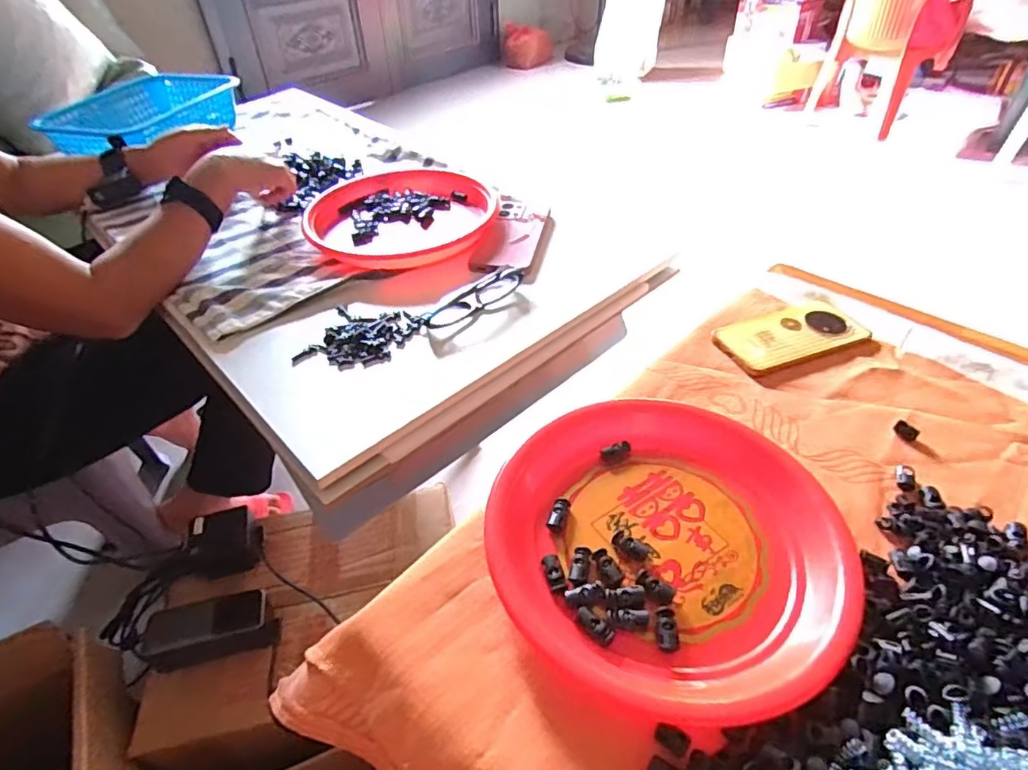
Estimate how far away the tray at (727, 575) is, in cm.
42.2
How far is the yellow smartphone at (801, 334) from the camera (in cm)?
61.4
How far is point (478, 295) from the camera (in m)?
0.622
